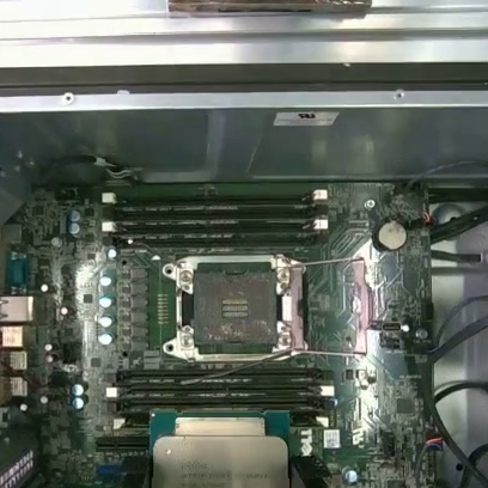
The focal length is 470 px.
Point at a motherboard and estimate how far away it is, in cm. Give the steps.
Position in the image: (235, 298)
Edges: (0, 352), (405, 354)
Apparent span = sqrt((405 - 0)^2 + (354 - 352)^2) = 405 px
Actual span: about 28.7 cm
Depth = focal length * actual span / apparent span = 470 * 28.7 / 405 = 33.3 cm
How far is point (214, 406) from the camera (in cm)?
33.6
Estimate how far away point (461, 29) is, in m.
0.371
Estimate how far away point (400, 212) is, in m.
0.345
